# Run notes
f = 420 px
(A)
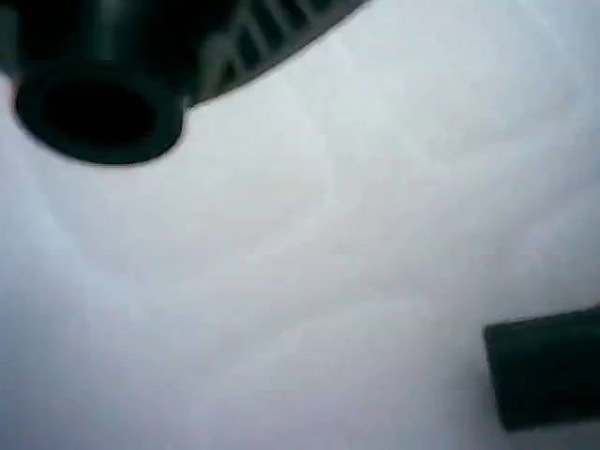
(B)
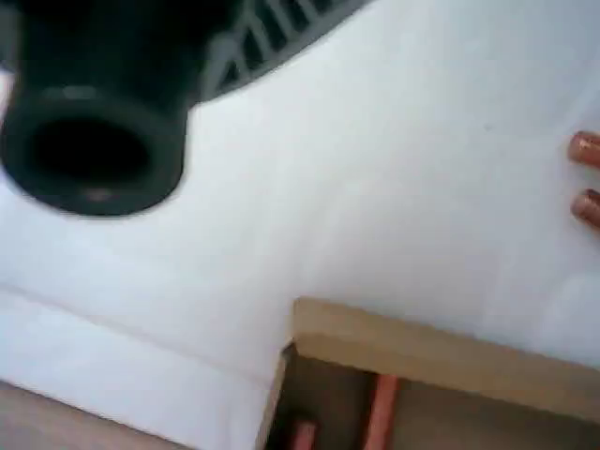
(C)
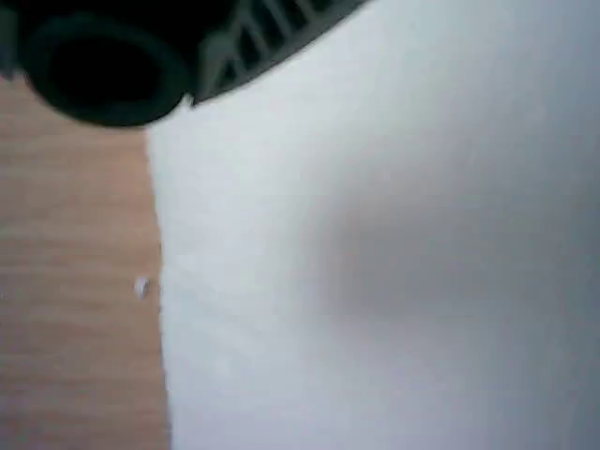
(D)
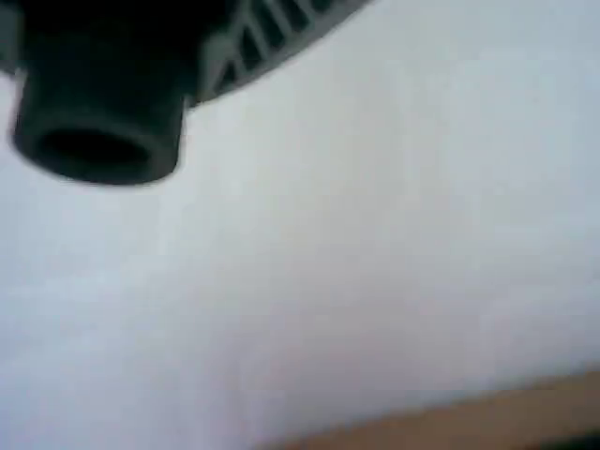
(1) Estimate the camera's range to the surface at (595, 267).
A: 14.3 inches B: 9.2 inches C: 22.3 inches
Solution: B: 9.2 inches
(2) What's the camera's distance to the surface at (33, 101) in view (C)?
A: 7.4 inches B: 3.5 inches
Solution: A: 7.4 inches
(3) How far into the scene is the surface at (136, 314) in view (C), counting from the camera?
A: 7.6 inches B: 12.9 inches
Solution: A: 7.6 inches
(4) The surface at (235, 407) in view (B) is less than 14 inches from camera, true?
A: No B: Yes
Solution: B: Yes
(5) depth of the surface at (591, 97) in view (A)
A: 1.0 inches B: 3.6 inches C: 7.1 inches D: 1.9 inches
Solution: C: 7.1 inches
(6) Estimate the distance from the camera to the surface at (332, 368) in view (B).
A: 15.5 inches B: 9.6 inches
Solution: B: 9.6 inches
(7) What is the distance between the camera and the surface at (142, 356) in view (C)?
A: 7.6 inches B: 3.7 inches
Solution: A: 7.6 inches
